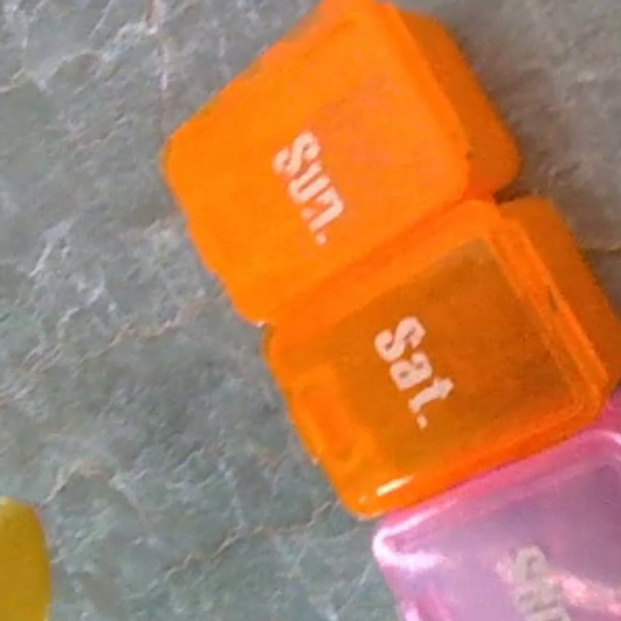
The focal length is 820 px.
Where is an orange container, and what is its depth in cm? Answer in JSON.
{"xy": [361, 126], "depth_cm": 9.6}
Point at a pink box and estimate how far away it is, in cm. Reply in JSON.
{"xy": [574, 574], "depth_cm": 9.5}
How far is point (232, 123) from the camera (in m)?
0.105
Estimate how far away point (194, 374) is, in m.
0.143
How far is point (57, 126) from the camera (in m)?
0.149
